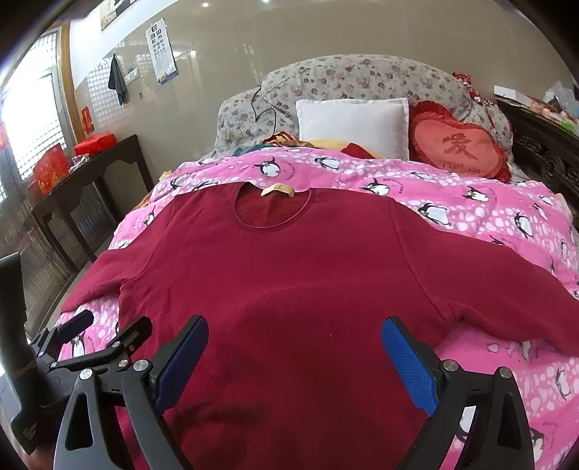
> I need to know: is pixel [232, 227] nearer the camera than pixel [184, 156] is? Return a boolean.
True
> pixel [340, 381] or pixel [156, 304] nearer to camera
Pixel [340, 381].
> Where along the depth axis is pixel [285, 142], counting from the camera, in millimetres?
686 millimetres.
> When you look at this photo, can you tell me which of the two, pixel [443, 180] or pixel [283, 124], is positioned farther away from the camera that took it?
Pixel [283, 124].
